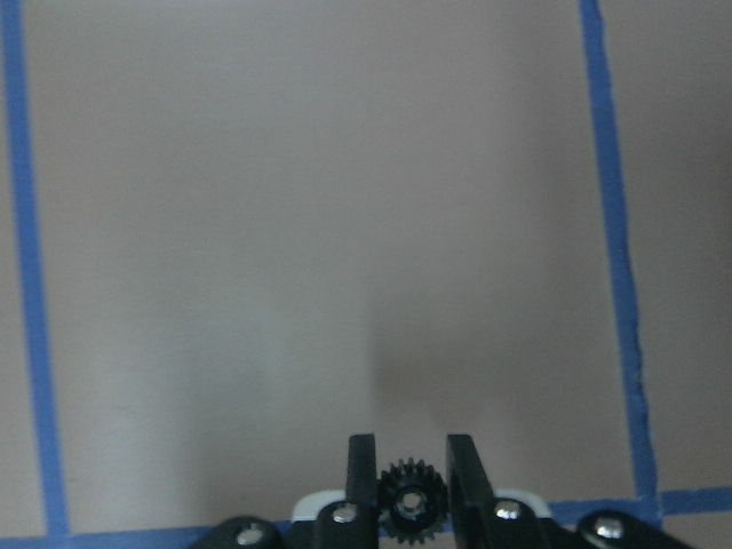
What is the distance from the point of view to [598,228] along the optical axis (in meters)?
0.220

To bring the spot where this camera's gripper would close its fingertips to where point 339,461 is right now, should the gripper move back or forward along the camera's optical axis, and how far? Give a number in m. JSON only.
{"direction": "forward", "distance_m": 0.059}

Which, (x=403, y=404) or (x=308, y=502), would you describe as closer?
(x=308, y=502)

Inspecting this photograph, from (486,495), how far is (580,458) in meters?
0.115

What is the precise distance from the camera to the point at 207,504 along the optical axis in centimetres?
22.0

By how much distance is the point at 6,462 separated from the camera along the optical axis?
22.3 cm

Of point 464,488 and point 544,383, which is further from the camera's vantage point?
point 544,383

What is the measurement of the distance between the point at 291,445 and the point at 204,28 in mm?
181

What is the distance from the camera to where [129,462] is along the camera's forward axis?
0.728 ft

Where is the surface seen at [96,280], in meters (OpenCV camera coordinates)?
(-0.115, 0.002, 0.224)

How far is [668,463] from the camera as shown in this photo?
216 millimetres

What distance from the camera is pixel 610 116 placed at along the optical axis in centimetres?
22.1

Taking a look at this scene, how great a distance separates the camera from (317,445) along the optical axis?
22.0 centimetres

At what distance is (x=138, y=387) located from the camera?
0.730 ft

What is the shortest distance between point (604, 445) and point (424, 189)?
0.128 metres

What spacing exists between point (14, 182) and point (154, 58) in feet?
0.263

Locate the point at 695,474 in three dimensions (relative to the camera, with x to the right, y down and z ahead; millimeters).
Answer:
(133, 80, 215)

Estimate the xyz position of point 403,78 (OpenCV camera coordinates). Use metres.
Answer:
(0.014, -0.084, 0.224)

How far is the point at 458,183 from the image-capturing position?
222 millimetres

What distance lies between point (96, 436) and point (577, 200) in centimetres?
22.4

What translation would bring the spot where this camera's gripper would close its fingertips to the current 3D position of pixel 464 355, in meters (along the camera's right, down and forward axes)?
(0.027, -0.025, 0.059)

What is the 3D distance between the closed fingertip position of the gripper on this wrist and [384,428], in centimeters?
6.0

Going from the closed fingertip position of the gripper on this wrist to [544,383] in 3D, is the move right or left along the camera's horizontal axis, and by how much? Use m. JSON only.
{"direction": "right", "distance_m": 0.060}

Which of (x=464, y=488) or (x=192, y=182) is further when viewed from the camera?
(x=192, y=182)

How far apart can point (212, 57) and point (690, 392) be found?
24.3 cm
